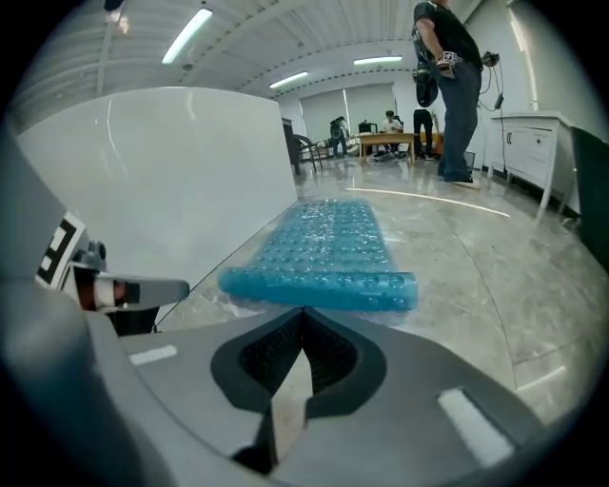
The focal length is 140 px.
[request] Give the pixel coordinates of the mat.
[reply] (x=328, y=251)
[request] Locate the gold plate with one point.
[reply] Not in frame
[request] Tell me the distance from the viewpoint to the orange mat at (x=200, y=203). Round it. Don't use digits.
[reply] Orange mat not found
